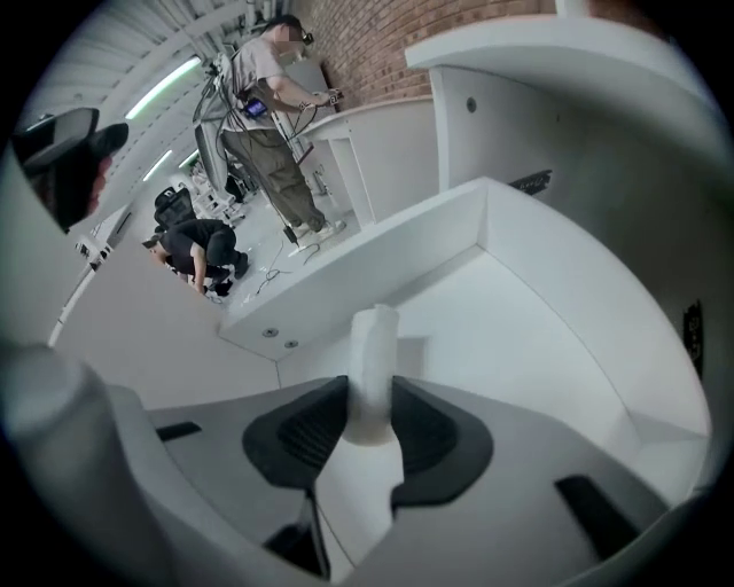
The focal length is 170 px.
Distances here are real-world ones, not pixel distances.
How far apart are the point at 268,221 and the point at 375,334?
8.489 feet

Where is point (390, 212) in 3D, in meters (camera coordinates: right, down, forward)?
(0.103, -0.390, 0.787)

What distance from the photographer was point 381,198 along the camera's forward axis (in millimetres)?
718

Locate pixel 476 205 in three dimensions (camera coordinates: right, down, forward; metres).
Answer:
(0.110, -0.090, 0.149)

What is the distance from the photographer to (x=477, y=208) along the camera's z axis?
152 millimetres

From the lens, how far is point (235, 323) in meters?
0.126

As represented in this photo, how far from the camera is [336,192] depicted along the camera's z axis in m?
1.387

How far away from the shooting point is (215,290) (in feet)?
4.420

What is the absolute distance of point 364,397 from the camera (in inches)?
4.04

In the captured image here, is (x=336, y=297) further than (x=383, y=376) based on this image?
Yes

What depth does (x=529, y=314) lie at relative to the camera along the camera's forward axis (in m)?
0.132

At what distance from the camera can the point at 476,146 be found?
0.128m

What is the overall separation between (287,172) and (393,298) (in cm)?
114.0

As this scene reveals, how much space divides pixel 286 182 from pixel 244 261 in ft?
3.081

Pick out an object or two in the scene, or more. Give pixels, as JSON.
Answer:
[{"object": "drawer floor", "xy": [539, 345]}]

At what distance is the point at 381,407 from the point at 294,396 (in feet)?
0.187

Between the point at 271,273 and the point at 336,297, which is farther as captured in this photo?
the point at 271,273

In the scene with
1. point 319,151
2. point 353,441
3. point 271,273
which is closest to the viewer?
point 353,441
